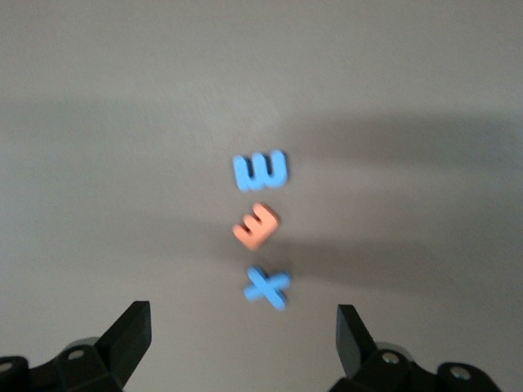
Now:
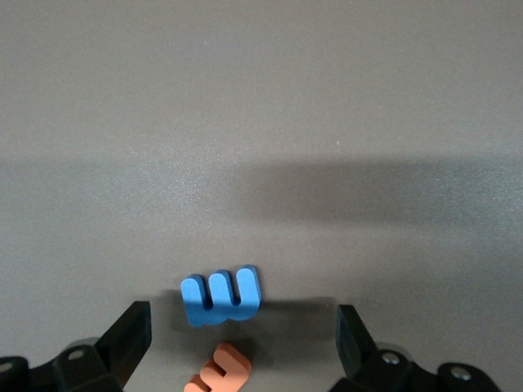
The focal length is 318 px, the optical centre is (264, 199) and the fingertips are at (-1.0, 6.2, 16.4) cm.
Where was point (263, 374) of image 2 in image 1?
[300, 279]
